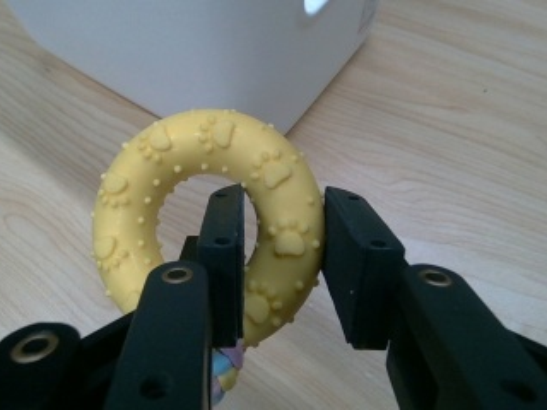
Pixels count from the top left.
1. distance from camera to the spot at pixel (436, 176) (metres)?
About 0.232 metres.
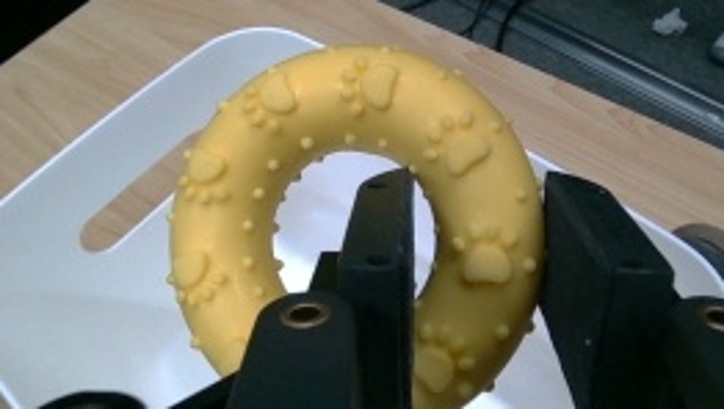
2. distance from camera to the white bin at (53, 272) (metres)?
About 0.286 metres.
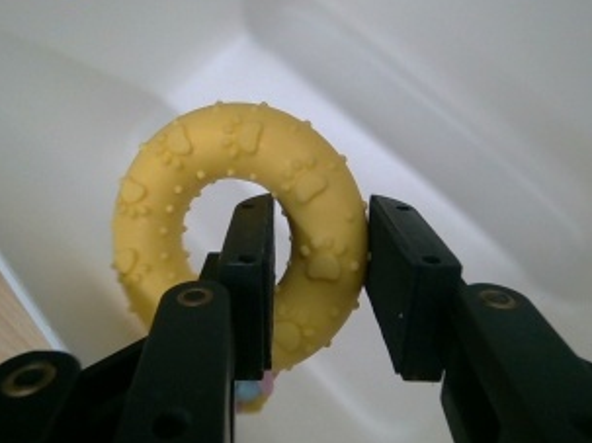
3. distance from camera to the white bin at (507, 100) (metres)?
About 0.207 metres.
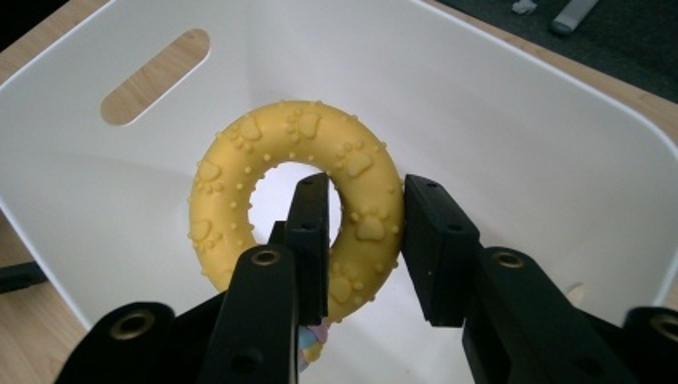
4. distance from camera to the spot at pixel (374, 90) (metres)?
About 0.229 metres.
